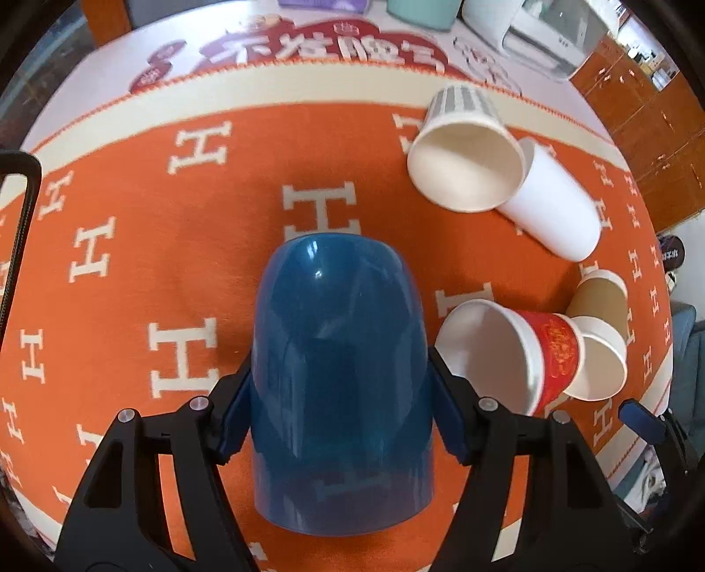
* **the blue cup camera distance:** 7.9 cm
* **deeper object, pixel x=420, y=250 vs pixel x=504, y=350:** pixel x=420, y=250
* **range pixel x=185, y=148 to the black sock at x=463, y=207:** no black sock in this image
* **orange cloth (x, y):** x=132, y=264
